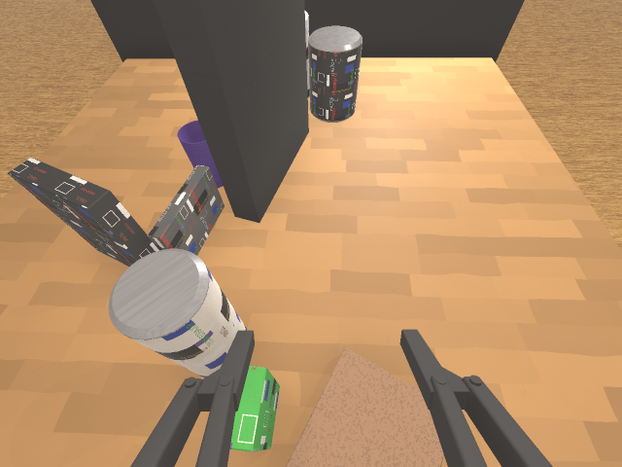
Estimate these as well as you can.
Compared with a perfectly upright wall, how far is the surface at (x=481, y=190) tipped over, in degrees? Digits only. 90
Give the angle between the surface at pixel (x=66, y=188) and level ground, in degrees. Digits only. 0
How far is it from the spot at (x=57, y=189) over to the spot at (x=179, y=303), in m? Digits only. 0.16
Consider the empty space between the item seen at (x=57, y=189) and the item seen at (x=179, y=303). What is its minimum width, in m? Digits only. 0.08
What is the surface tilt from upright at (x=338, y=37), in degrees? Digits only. 90
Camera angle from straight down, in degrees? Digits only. 35
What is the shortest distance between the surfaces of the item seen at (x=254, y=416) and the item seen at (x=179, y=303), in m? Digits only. 0.02
